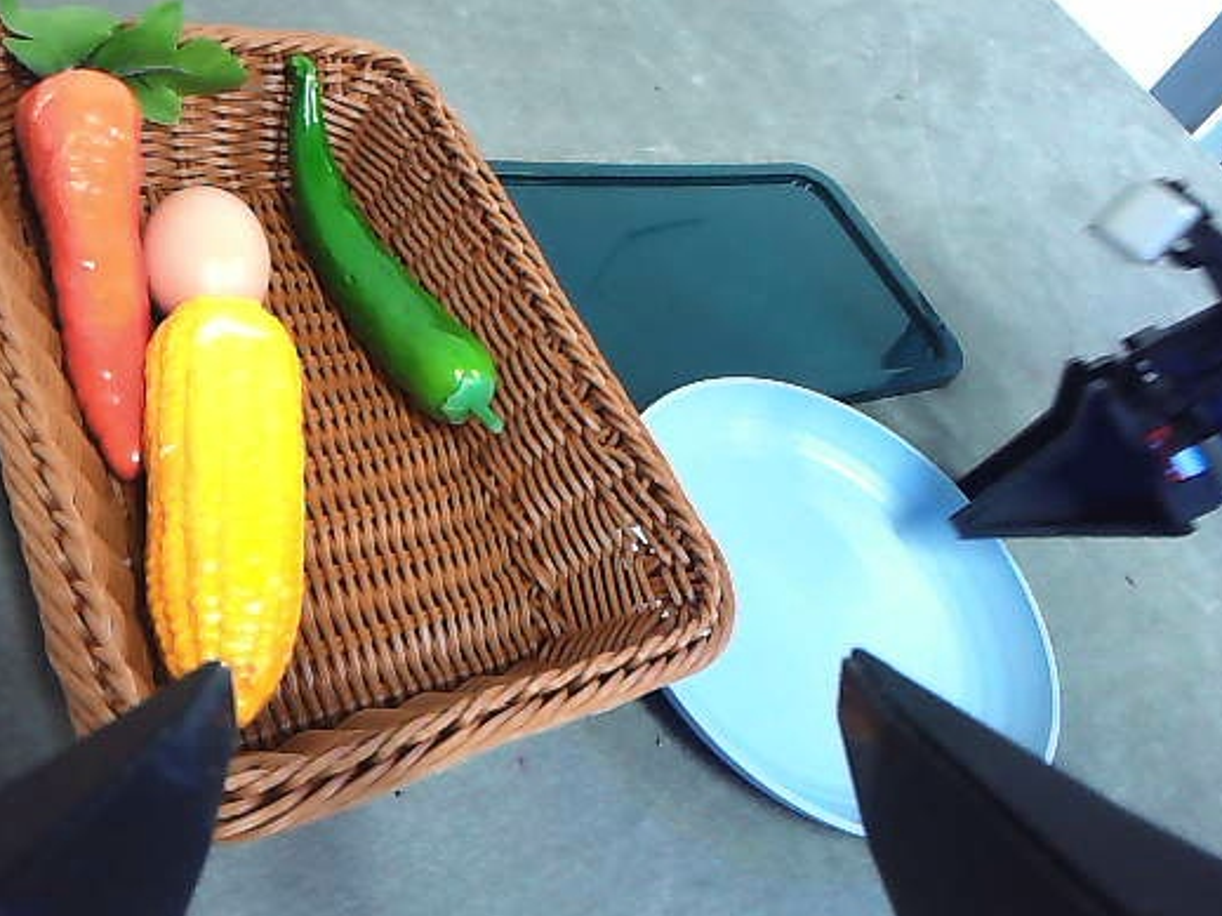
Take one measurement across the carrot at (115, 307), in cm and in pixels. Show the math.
Actual span ≈ 13.0 cm
Endpoints: (68, 71), (143, 447)
Span in the image = sqrt((143 - 68)^2 + (447 - 71)^2) = 383 px
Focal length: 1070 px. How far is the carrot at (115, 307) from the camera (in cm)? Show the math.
Depth = focal length * actual span / span in the image = 1070 * 13.0 / 383 = 36.3 cm
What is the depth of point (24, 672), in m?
0.31
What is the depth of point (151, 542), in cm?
30.0
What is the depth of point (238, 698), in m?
0.28
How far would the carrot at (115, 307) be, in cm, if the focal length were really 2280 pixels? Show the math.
Depth = focal length * actual span / span in the image = 2280 * 13.0 / 383 = 77.4 cm
